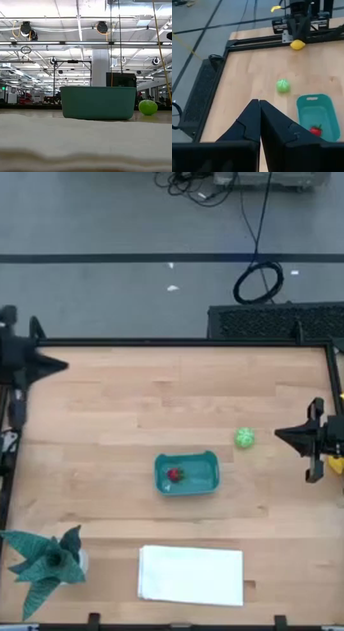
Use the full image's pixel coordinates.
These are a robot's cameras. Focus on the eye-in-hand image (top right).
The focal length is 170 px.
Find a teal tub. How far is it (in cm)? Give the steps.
Pixel: (322, 112)
Edge pixels: (298, 120), (335, 116)
Span in pixels = sqrt((335 - 298)^2 + (120 - 116)^2) = 37 px
True span ≈ 10.9 cm
Distance = focal length * true span / span in pixels = 170 * 10.9 / 37 = 50.1 cm
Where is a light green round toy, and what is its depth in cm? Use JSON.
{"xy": [284, 86], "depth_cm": 60.4}
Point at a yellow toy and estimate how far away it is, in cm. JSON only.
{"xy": [298, 45], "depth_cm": 74.1}
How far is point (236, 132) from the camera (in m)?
0.065
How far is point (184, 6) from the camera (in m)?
3.739
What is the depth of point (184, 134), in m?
1.580
